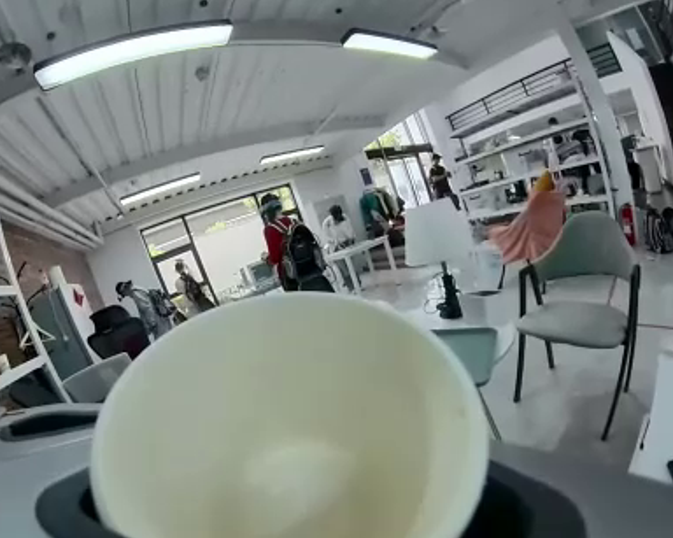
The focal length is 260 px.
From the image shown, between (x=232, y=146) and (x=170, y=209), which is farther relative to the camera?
(x=170, y=209)

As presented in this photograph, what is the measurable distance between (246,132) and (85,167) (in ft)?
7.012

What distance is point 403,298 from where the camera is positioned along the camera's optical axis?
3.317m

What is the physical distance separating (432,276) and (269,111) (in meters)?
3.160

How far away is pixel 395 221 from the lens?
5.790m

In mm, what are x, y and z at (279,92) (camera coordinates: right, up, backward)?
(-593, 2100, -2819)

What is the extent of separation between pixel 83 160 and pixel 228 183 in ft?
9.430

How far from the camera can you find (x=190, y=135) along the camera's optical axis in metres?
2.839

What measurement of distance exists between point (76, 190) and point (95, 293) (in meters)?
2.021

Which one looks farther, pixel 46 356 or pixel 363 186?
pixel 363 186

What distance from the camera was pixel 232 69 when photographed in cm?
209.2

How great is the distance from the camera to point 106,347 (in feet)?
4.719

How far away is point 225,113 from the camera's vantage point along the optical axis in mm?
2754

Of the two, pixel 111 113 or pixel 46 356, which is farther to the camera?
pixel 111 113

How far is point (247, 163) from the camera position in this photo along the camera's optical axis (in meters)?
4.444

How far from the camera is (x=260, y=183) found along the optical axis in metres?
4.968

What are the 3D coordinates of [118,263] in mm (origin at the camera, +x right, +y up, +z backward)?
(-3794, 198, -3708)
